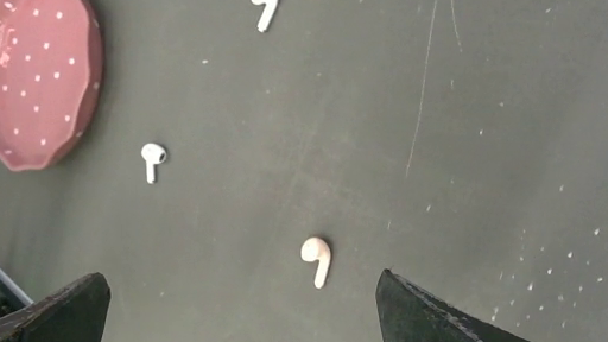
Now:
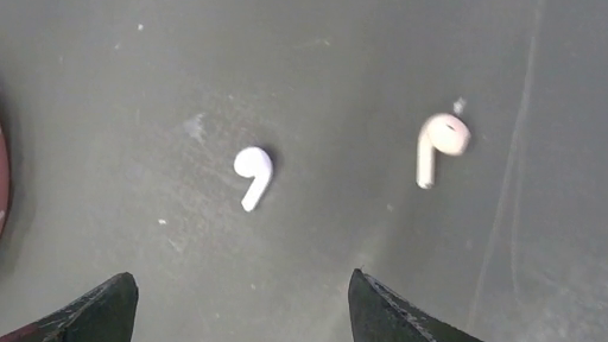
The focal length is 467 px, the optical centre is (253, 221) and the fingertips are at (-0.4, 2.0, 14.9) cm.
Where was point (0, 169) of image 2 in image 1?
[97, 51]
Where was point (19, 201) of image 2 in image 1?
[109, 78]
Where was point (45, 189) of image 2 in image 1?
[126, 63]
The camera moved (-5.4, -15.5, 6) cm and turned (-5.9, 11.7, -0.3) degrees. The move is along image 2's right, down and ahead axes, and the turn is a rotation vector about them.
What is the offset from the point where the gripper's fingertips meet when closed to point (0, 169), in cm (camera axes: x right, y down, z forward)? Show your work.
In image 1: (97, 51)
Lens distortion: small
With the camera's turn undone = (97, 51) rotated by (5.9, -11.7, 0.3) degrees = (-28, -28)
Disparity in y = -28 − 169 = -197 px
Pixels from centre = -28 − 221 = -249 px
Depth = (focal length × move down − pixels from centre × move ahead) ÷ disparity = (467 × (-15.5) − (-249) × 6) ÷ (-197) = (-7238.5 − (-1494)) ÷ (-197) = -5744.5 ÷ (-197) = 29.2 cm
Right of the camera ≈ -16.0 cm
Down from the camera ≈ -3.3 cm
From the fingertips = (right, down, depth) − fingertips = (-16.0, -3.3, 29.2) − (-0.4, 2.0, 14.9) = (-15.6, -5.3, 14.3) cm
Between the fingers? no
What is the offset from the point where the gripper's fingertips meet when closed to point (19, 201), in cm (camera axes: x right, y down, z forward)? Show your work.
In image 1: (109, 78)
Lens distortion: small
With the camera's turn undone = (109, 78) rotated by (5.9, -11.7, 0.3) degrees = (-12, 6)
Disparity in y = 6 − 201 = -195 px
Pixels from centre = 6 − 221 = -215 px
Depth = (focal length × move down − pixels from centre × move ahead) ÷ disparity = (467 × (-15.5) − (-215) × 6) ÷ (-195) = (-7238.5 − (-1290)) ÷ (-195) = -5948.5 ÷ (-195) = 30.5 cm
Right of the camera = (x − centre x) × depth ÷ focal length = (19 − 253) × 30.5 ÷ 467 = -15.3 cm
Down from the camera = (y − centre y) × depth ÷ focal length = (201 − 221) × 30.5 ÷ 467 = -1.3 cm
From the fingertips = (right, down, depth) − fingertips = (-15.3, -1.3, 30.5) − (-0.4, 2.0, 14.9) = (-14.9, -3.3, 15.6) cm
Between the fingers? no
